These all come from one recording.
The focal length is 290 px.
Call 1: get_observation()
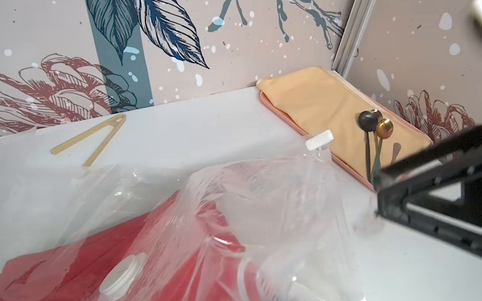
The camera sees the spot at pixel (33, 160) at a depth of 53cm.
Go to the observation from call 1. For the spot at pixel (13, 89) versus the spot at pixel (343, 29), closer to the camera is the spot at pixel (13, 89).
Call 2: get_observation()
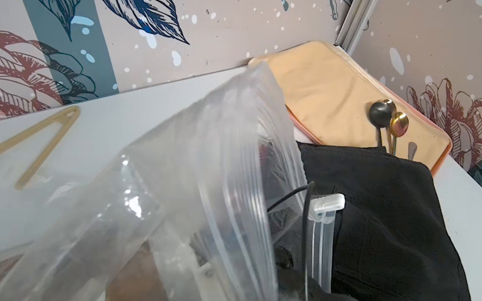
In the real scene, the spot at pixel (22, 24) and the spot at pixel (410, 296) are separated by 59cm, point to point.
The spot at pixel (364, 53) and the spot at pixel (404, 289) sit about 61cm from each other.
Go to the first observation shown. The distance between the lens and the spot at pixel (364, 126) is 68cm.
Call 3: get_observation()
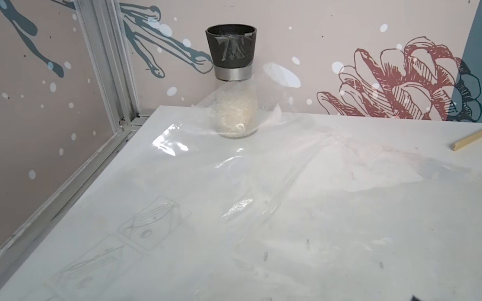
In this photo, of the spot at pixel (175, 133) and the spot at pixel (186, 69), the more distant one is the spot at pixel (186, 69).
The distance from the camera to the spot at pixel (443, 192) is 30cm.
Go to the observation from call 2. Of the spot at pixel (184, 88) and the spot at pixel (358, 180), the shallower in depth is the spot at pixel (358, 180).
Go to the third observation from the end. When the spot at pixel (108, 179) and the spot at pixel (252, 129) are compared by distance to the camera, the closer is the spot at pixel (108, 179).
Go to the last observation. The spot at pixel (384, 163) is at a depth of 35cm.
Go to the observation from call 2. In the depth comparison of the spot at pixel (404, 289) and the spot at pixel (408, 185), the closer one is the spot at pixel (404, 289).
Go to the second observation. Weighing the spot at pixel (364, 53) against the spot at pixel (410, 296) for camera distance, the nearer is the spot at pixel (410, 296).
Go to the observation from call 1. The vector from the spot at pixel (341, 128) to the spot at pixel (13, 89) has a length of 65cm.
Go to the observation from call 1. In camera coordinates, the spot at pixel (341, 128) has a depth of 67cm.
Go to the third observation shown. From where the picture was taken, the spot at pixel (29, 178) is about 38cm away.
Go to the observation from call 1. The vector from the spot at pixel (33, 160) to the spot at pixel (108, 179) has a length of 13cm.
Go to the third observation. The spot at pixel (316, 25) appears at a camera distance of 44cm.
